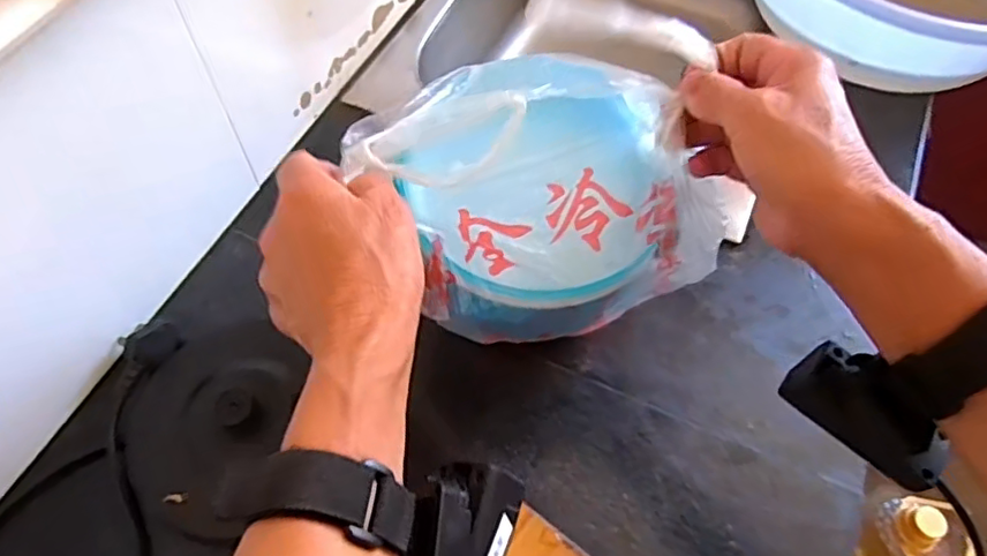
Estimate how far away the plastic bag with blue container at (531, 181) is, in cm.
36.8
